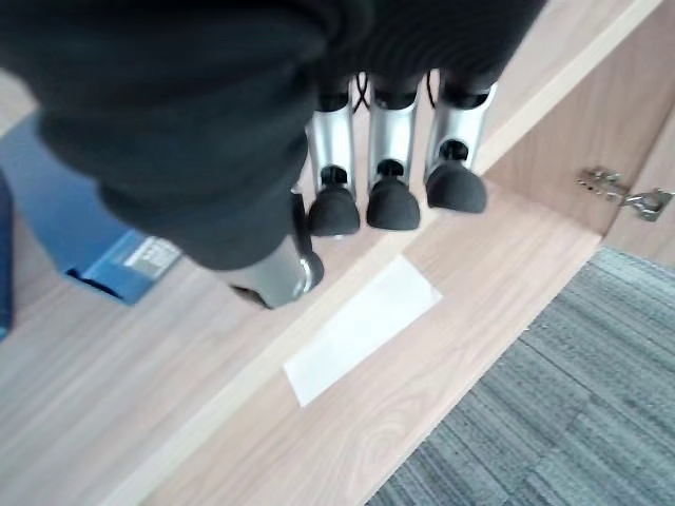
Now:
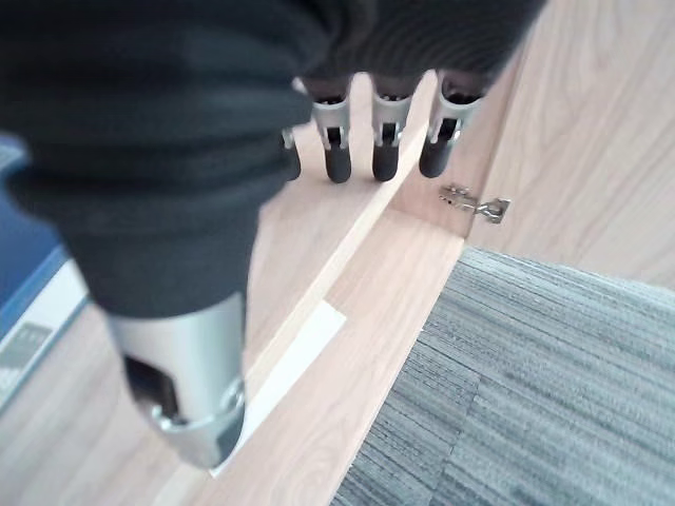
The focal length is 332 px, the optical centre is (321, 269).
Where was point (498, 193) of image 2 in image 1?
[658, 183]
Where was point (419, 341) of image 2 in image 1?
[521, 339]
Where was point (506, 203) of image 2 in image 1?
[668, 197]
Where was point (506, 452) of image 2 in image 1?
[607, 483]
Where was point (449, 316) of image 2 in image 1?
[565, 321]
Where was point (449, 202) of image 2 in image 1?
[590, 189]
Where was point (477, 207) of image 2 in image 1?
[626, 197]
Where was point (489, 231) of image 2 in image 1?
[639, 230]
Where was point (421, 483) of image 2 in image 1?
[497, 482]
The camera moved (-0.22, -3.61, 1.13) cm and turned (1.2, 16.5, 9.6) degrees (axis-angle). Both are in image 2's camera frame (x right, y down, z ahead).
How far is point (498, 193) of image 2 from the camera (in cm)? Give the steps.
Match in image 1: (658, 183)
Lens distortion: small
Without the rotation = (658, 183) rotated by (-1.2, -16.5, -9.6) degrees = (490, 169)
Shift in y = 169 - 193 = -24 px
Pixels from centre = 169 - 269 = -100 px
Depth = (focal length × move down - pixels from centre × move ahead) / shift = (332 × (-3.61) - (-100) × 1.13) / (-24) = (-1198.52 - (-113)) / (-24) = -1085.52 / (-24) = 45.2 cm
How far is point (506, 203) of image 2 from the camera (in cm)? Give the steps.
Match in image 1: (668, 197)
Lens distortion: small
Without the rotation = (668, 197) rotated by (-1.2, -16.5, -9.6) degrees = (498, 180)
Shift in y = 180 - 203 = -23 px
Pixels from centre = 180 - 269 = -89 px
Depth = (focal length × move down - pixels from centre × move ahead) / shift = (332 × (-3.61) - (-89) × 1.13) / (-23) = (-1198.52 - (-100.57)) / (-23) = -1097.95 / (-23) = 47.7 cm
